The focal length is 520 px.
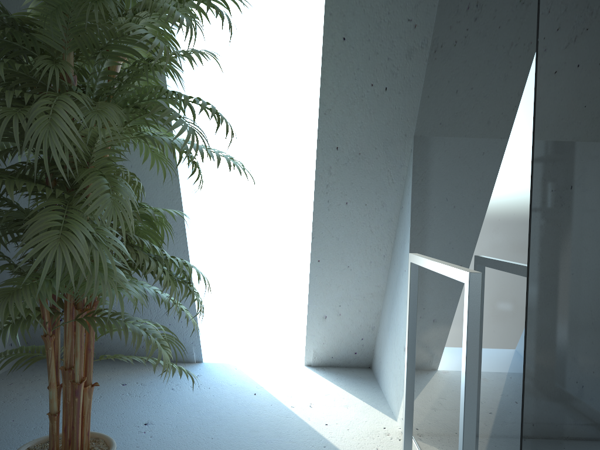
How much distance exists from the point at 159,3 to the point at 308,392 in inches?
86.2

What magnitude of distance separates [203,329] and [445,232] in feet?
6.62

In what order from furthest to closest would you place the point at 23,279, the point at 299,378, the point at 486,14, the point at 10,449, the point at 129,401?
the point at 299,378 → the point at 129,401 → the point at 10,449 → the point at 486,14 → the point at 23,279

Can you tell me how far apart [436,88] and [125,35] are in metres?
1.18

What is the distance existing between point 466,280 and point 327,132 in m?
1.34

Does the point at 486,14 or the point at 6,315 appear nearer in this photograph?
the point at 6,315

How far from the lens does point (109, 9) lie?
1.42m

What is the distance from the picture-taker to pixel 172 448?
2.15 metres

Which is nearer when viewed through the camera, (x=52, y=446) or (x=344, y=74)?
(x=52, y=446)

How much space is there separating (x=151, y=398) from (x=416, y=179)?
176cm

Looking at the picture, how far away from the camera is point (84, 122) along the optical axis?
1170 mm

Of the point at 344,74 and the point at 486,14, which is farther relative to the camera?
the point at 344,74

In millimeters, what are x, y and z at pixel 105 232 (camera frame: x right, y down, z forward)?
(-452, 18, 1208)

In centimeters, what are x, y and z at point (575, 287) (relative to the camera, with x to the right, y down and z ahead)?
(127, 29, 240)

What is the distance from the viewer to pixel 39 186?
1254 millimetres

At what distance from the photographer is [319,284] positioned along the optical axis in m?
2.96

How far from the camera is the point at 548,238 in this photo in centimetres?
239

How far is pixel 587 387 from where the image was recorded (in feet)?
7.88

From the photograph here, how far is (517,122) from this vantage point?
1242 mm

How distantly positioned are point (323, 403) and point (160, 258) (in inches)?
60.4

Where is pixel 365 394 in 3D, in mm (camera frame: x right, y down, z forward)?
(365, 944, 2901)

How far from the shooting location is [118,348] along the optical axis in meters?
3.34

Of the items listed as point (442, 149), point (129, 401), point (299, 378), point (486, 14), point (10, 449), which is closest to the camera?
point (486, 14)
